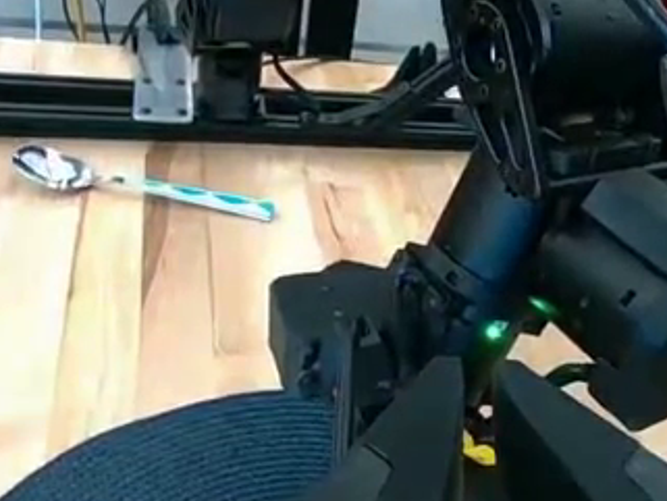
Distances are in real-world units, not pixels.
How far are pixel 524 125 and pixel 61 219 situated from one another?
41.1cm

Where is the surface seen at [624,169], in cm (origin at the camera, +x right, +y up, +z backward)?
(10.7, 3.0, -23.8)

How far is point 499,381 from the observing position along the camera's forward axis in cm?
9.3

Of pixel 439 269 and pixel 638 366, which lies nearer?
pixel 638 366

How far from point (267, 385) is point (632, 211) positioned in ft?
0.92

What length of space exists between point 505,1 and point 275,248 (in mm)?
338

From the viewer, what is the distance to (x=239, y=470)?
0.39 m

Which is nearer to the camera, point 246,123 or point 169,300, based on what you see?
point 169,300

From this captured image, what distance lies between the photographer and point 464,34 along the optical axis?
252 millimetres

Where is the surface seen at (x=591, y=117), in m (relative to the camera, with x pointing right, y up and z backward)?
(0.096, 0.050, -0.242)

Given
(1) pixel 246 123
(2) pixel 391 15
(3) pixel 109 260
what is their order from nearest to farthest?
(3) pixel 109 260
(1) pixel 246 123
(2) pixel 391 15

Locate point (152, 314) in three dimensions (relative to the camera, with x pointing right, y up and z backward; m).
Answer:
(-0.121, -0.044, -0.476)

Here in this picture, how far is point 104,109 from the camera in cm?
63.9

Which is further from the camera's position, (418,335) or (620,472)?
(418,335)

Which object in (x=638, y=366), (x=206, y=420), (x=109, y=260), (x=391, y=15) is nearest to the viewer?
(x=638, y=366)

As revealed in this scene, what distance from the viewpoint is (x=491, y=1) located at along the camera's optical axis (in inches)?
9.46

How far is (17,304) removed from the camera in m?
0.47

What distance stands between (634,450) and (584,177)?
7.05 inches

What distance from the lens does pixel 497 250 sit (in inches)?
10.37

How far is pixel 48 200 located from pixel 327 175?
0.23 metres

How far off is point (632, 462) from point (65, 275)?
1.573ft

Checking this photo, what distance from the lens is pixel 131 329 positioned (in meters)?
0.46

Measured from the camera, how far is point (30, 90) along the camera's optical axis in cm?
64.9
